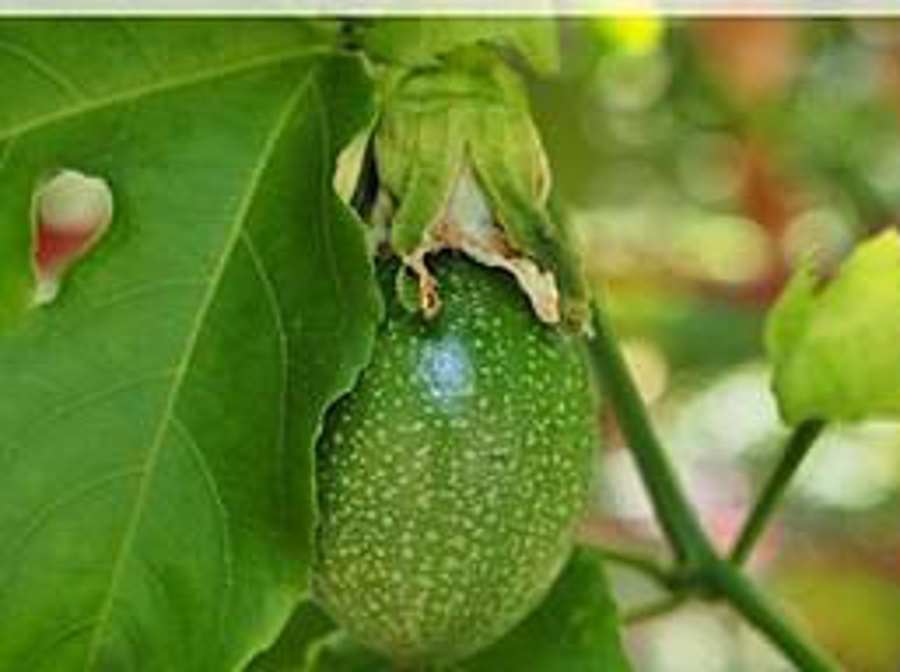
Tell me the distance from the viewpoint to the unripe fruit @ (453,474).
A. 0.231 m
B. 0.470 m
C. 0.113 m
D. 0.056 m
B
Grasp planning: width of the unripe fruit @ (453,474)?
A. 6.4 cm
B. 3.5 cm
B
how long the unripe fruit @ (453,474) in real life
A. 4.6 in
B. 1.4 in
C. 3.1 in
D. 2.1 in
D
